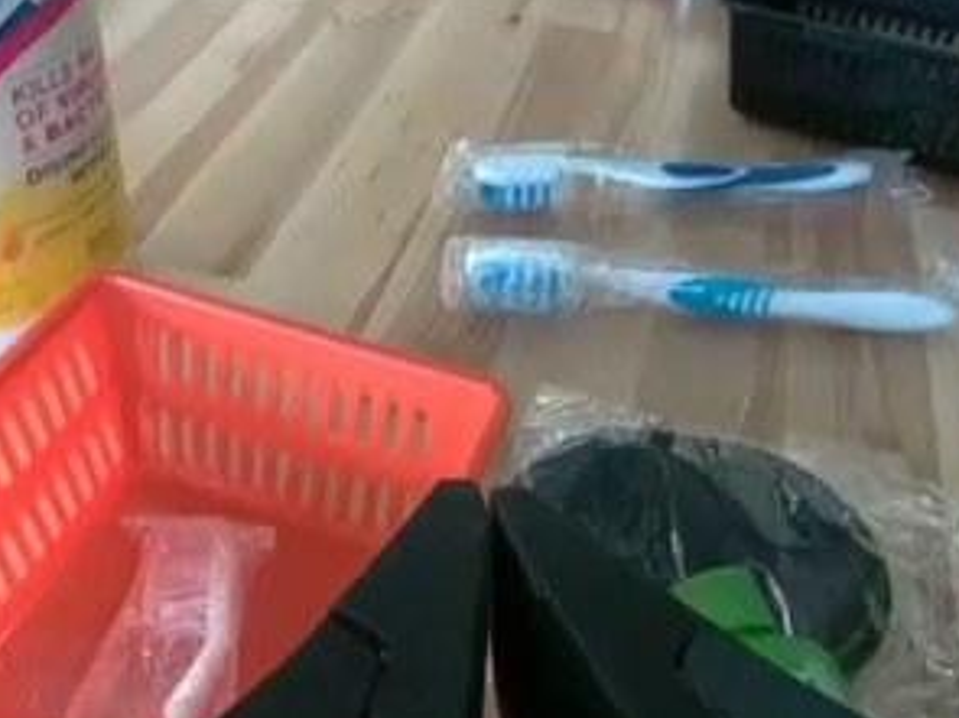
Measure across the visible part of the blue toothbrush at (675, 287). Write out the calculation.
Real size: about 16.7 cm
Endpoints: (451, 271), (953, 307)
Size in pixels = sqrt((953 - 451)^2 + (307 - 271)^2) = 503 px
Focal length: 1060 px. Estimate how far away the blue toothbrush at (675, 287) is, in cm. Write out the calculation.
Distance = focal length * real size / size in pixels = 1060 * 16.7 / 503 = 35.2 cm
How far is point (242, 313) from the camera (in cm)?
25.5
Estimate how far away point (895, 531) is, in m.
0.282
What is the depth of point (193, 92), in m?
0.456
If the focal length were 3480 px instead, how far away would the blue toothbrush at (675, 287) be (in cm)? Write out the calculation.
Distance = focal length * real size / size in pixels = 3480 * 16.7 / 503 = 115.5 cm
